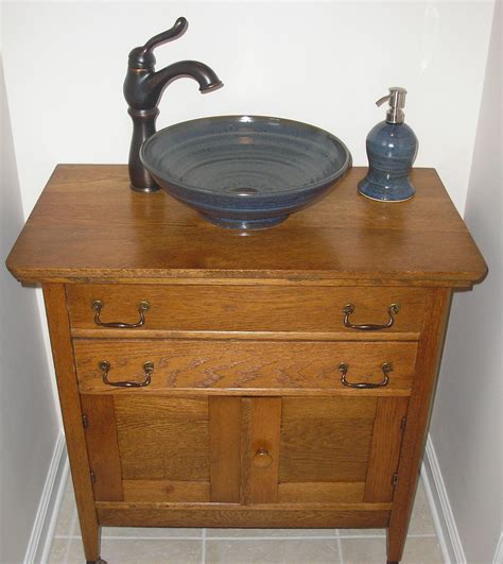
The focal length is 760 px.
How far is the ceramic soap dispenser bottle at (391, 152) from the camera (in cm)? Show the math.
Opposite edges: (394, 87), (385, 202)
Actual size ≈ 23.6 cm
Size in pixels = √((394 - 385)² + (202 - 87)²) = 115 px
Depth = focal length · actual size / size in pixels = 760 · 23.6 / 115 = 156.0 cm
